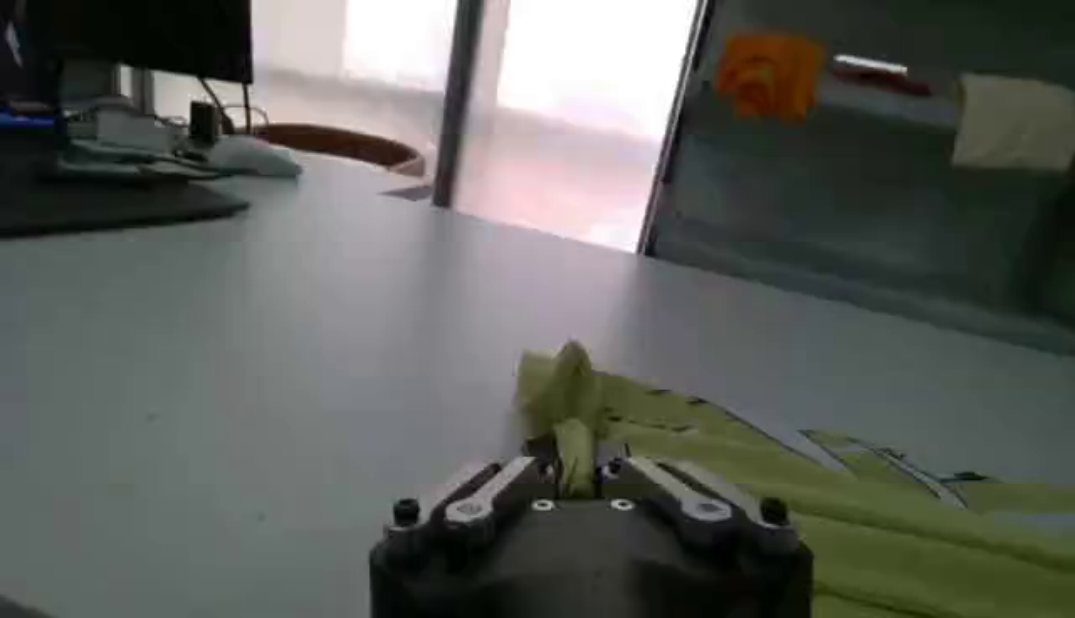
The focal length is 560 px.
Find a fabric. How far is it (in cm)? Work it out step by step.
Location: (1017, 123)
Edge pixels: (1012, 168), (1019, 80)
Size in pixels = √((1019 - 1012)² + (168 - 80)²) = 88 px
Physical size ≈ 15.3 cm
Depth = focal length × physical size / size in pixels = 560 × 15.3 / 88 = 97.4 cm
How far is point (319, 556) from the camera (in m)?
0.156
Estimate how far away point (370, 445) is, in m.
0.208
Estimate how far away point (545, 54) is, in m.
1.676
